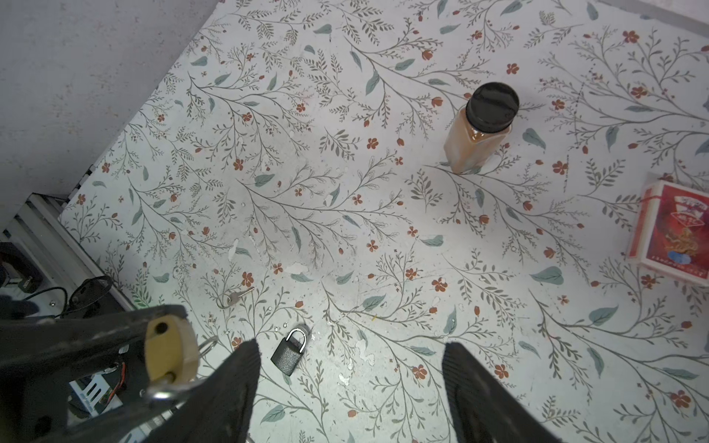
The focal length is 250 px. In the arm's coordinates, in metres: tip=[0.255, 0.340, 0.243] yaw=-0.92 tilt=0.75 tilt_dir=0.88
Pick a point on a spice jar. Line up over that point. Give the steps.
Spice jar: at (481, 126)
Spot straight below the gripper: (385, 307)
Error right in the picture ≈ 0.101 m
Error up in the picture ≈ 0.159 m
Picture right, in the arm's axes = (cos(yaw), sin(yaw)) = (cos(-0.92), sin(-0.92)) = (0.606, -0.796)
Picture up, in the arm's axes = (-sin(yaw), cos(yaw)) = (0.796, 0.606)
Move = error right × picture right + error up × picture up = 0.101 × (0.606, -0.796) + 0.159 × (0.796, 0.606) = (0.188, 0.016) m
Target = tip + move = (0.255, 0.340) + (0.188, 0.016) = (0.443, 0.356) m
Length of the move = √(0.188² + 0.016²) = 0.189 m
Lined up before the move (within 0.02 m)? 0.189 ≥ 0.02, so no
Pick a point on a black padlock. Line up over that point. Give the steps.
Black padlock: at (289, 352)
Spot straight below the gripper: (385, 307)
Error right in the picture ≈ -0.118 m
Error up in the picture ≈ -0.050 m
Picture right, in the arm's axes = (cos(yaw), sin(yaw)) = (cos(-0.92), sin(-0.92)) = (0.606, -0.796)
Picture up, in the arm's axes = (-sin(yaw), cos(yaw)) = (0.796, 0.606)
Move = error right × picture right + error up × picture up = -0.118 × (0.606, -0.796) + (-0.050) × (0.796, 0.606) = (-0.111, 0.064) m
Target = tip + move = (0.255, 0.340) + (-0.111, 0.064) = (0.144, 0.404) m
Length of the move = √((-0.111)² + 0.064²) = 0.128 m
Lined up before the move (within 0.02 m)? 0.128 ≥ 0.02, so no
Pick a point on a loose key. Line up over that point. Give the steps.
Loose key: at (233, 297)
Spot straight below the gripper: (385, 307)
Error right in the picture ≈ -0.207 m
Error up in the picture ≈ 0.009 m
Picture right, in the arm's axes = (cos(yaw), sin(yaw)) = (cos(-0.92), sin(-0.92)) = (0.606, -0.796)
Picture up, in the arm's axes = (-sin(yaw), cos(yaw)) = (0.796, 0.606)
Move = error right × picture right + error up × picture up = -0.207 × (0.606, -0.796) + 0.009 × (0.796, 0.606) = (-0.118, 0.170) m
Target = tip + move = (0.255, 0.340) + (-0.118, 0.170) = (0.137, 0.510) m
Length of the move = √((-0.118)² + 0.170²) = 0.207 m
Lined up before the move (within 0.02 m)? 0.207 ≥ 0.02, so no
